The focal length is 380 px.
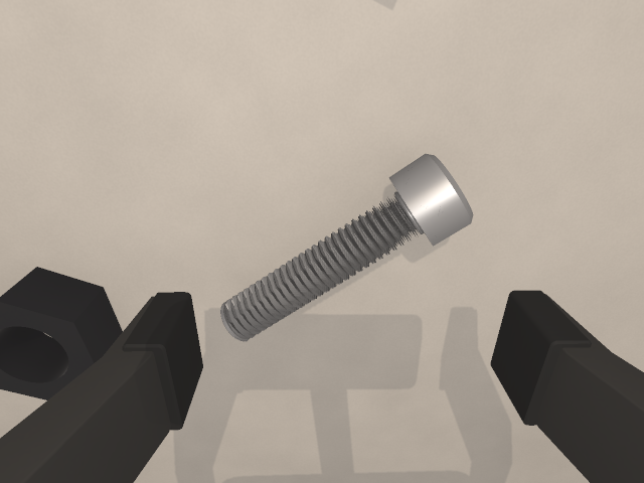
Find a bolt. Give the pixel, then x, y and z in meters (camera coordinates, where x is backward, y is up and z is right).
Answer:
(353, 248), at (-0.116, -0.002, 0.010)

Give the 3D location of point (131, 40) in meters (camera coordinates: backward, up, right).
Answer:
(-0.104, 0.054, -0.052)

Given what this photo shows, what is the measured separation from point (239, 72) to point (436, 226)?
0.231 ft

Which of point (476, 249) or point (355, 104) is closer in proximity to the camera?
point (355, 104)

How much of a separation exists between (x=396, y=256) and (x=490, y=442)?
4.75 inches

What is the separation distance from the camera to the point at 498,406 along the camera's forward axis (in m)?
0.18

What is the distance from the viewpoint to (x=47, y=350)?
0.14 meters

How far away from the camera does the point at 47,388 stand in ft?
0.43

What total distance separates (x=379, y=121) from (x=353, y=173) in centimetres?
1.8

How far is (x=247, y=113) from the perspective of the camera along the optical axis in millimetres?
114

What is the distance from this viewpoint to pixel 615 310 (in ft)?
0.51

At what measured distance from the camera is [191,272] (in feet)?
0.45

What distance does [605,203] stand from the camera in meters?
0.13

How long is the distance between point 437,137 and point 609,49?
53 millimetres

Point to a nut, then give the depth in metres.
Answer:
(59,317), 0.120 metres

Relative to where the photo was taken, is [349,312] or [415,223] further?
[349,312]

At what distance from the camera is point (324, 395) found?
169mm

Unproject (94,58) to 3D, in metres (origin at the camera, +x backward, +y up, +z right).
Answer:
(-0.105, 0.050, -0.063)

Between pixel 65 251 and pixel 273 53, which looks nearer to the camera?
pixel 273 53
